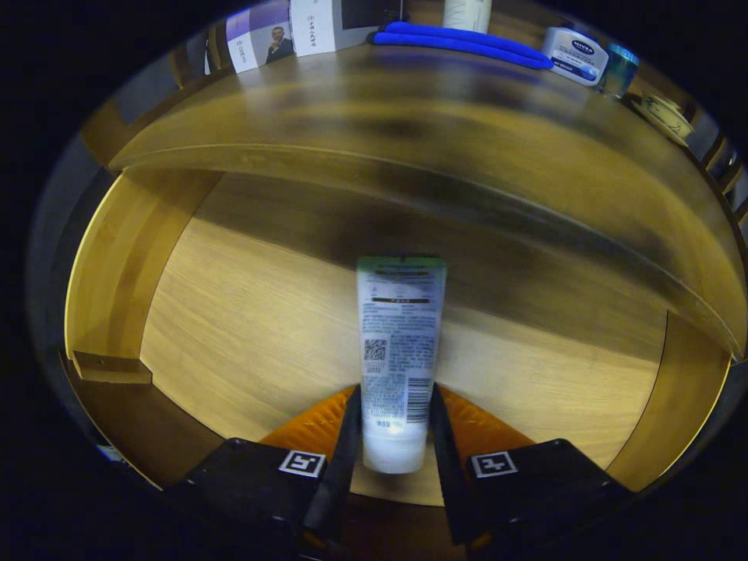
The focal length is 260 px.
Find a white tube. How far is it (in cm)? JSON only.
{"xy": [398, 329], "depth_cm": 10.3}
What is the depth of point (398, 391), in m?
0.106
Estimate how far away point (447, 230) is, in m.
0.161
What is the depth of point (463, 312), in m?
0.149
